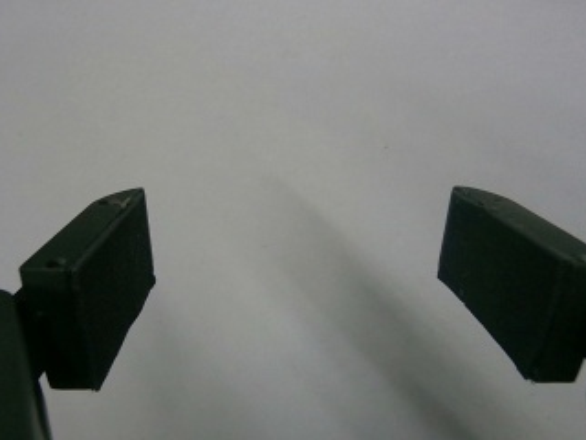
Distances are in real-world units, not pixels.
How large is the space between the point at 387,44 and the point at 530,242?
0.152 metres

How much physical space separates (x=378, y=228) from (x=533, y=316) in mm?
79

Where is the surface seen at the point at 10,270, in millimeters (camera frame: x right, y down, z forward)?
(-133, 24, 178)

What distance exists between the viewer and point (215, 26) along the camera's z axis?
0.233m

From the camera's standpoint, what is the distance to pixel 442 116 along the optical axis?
17.3 centimetres

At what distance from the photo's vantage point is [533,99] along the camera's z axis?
16.9 cm

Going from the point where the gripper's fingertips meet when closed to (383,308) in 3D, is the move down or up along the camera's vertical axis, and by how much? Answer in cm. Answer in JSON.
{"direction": "down", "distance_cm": 2.2}

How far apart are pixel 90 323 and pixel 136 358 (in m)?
0.088

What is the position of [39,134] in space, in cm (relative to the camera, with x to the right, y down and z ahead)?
(-14.7, -4.9, 21.9)

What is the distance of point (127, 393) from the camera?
0.141 metres

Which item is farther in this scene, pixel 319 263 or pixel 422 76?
pixel 422 76

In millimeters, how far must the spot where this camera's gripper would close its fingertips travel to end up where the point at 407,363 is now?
54

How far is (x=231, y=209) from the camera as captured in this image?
0.560 ft

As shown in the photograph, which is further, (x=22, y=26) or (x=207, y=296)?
(x=22, y=26)

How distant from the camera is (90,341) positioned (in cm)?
6.9

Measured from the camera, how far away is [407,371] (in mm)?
129

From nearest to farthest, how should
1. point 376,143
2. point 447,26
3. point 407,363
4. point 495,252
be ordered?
point 495,252, point 407,363, point 376,143, point 447,26

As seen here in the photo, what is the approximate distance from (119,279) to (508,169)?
5.63 inches

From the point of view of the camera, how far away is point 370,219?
0.157m

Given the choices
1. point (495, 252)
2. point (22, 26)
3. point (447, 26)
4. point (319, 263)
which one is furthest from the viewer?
point (22, 26)

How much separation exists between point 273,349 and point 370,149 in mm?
91

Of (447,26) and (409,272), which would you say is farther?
(447,26)

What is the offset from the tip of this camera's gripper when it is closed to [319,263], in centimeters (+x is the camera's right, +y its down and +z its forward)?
(0.8, 0.8, 3.9)

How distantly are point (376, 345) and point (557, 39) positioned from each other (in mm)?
157

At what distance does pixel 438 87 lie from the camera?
18.1 centimetres

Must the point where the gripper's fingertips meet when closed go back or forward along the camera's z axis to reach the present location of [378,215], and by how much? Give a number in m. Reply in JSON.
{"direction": "forward", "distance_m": 0.044}

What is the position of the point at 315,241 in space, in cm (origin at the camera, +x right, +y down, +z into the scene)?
(0.9, 0.8, 15.6)
